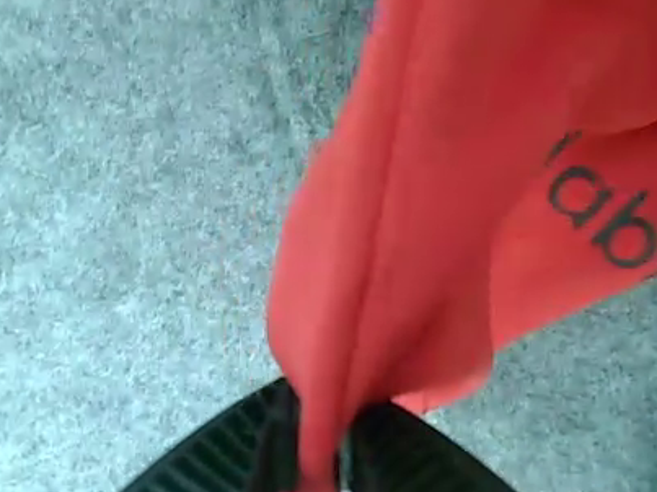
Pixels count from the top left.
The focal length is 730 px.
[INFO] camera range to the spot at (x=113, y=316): 8.5 in
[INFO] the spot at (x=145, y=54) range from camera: 7.6 in
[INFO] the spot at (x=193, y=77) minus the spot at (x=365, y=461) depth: 3.2 in
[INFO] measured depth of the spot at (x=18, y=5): 7.6 in
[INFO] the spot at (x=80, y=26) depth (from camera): 7.6 in
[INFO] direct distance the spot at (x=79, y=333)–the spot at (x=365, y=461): 5.2 in
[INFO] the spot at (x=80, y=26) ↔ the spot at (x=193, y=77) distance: 1.2 in
